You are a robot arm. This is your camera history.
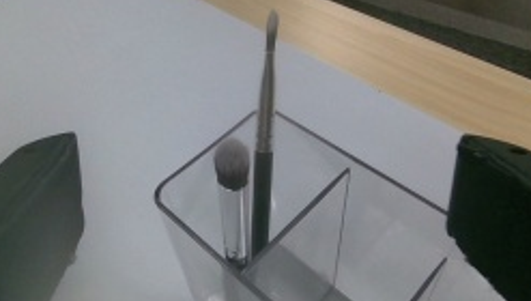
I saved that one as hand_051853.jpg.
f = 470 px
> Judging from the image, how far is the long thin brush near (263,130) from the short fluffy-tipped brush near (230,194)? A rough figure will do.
About 7 cm, straight-line.
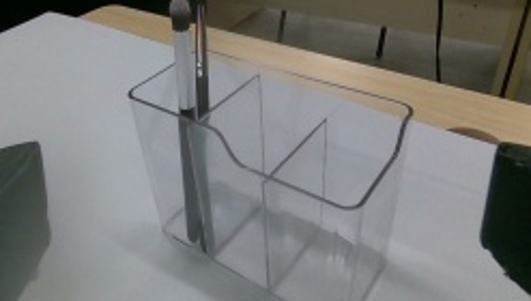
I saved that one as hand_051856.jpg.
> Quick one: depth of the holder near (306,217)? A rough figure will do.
About 20 cm from the camera.
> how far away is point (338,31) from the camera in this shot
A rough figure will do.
Around 206 cm.
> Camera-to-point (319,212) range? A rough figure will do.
20 cm.
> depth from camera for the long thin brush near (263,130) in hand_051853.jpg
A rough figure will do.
Depth: 18 cm.
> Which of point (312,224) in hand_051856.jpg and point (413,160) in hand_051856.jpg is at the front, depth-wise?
That's point (312,224) in hand_051856.jpg.
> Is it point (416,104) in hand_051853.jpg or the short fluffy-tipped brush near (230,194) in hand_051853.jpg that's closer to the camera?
The short fluffy-tipped brush near (230,194) in hand_051853.jpg is nearer the lens.
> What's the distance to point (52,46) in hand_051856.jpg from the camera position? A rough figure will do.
Roughly 52 cm.
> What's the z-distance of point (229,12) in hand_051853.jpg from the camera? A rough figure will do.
45 cm or so.
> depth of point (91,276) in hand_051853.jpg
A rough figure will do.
That's 25 cm.
